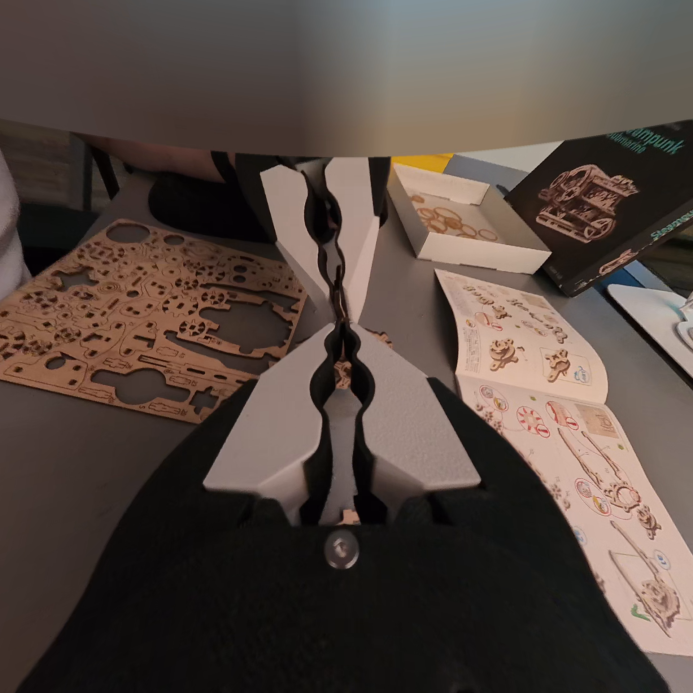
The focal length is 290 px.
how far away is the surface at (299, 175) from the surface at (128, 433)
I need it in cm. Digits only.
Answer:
17.0
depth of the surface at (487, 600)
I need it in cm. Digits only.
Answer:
4.4
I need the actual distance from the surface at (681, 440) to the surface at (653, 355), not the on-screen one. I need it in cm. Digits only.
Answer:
11.6
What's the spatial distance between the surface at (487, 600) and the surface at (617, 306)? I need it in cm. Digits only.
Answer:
47.6
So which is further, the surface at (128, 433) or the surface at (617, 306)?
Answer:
surface at (617, 306)
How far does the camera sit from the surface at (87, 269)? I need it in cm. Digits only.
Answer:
21.9
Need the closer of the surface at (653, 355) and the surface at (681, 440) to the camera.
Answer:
surface at (681, 440)
